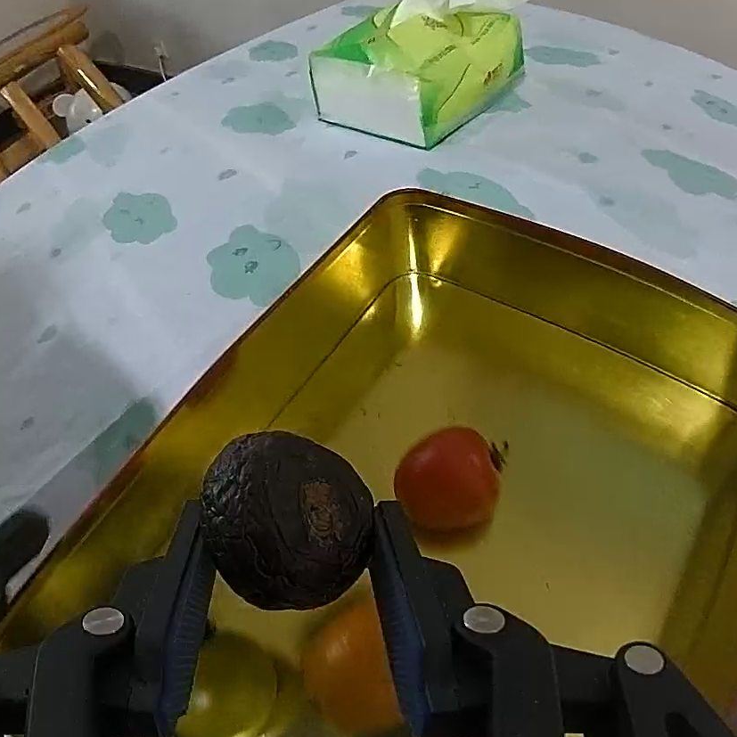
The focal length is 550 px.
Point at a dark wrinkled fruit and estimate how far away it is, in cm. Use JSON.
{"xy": [287, 512], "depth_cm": 10.3}
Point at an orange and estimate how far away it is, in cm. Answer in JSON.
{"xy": [341, 661], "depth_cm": 12.8}
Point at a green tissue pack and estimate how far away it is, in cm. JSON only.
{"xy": [421, 66], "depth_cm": 27.7}
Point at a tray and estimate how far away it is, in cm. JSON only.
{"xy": [649, 412], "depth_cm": 17.5}
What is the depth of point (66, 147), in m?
0.432
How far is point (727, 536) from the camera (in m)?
0.140
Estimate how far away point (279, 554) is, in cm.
10.0
